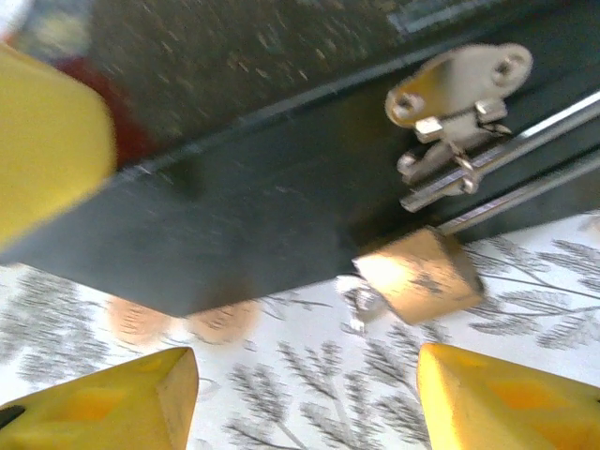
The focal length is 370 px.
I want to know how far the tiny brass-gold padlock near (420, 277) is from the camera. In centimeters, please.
~10.2 cm
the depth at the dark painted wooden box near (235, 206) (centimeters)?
~8.5 cm
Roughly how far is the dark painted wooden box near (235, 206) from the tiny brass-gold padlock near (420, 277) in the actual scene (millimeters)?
~55 mm
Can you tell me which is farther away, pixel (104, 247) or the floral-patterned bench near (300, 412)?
the floral-patterned bench near (300, 412)
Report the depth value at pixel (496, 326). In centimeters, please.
~11.1 cm
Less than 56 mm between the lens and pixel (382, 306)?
nope
